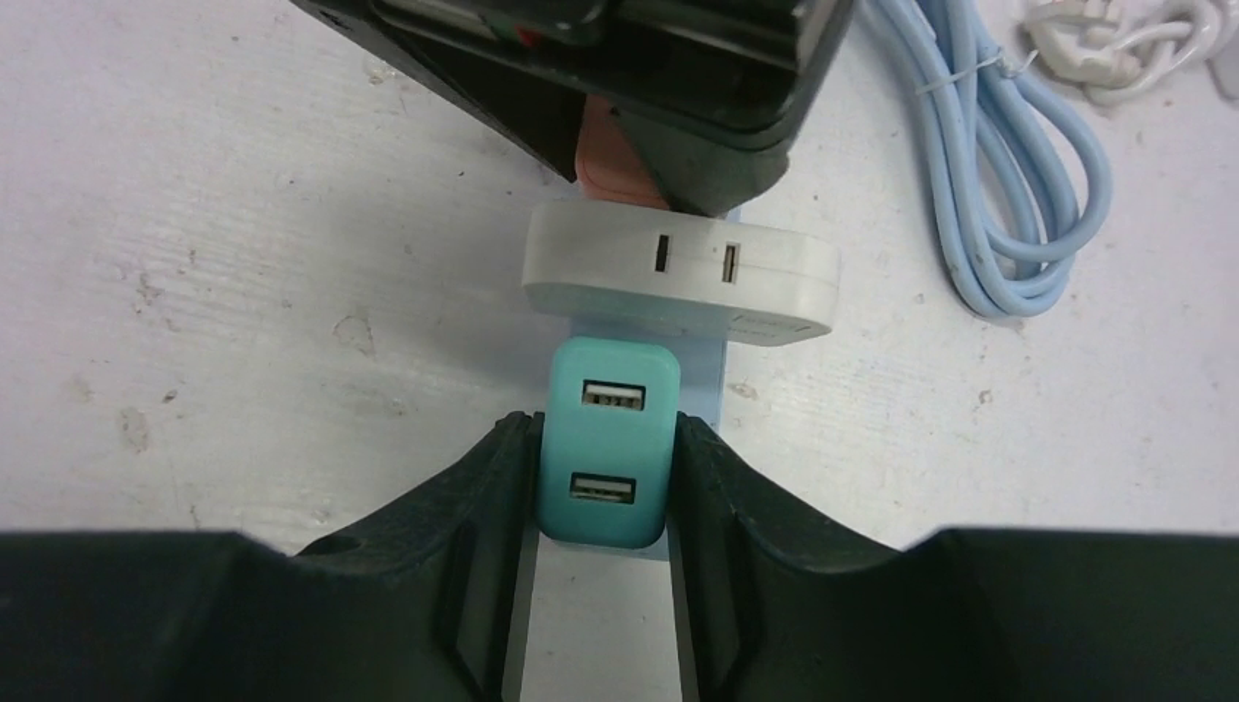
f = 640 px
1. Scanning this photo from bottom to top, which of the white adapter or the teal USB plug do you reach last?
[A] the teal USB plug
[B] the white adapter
B
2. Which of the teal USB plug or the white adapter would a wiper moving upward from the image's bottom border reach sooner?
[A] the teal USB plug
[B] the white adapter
A
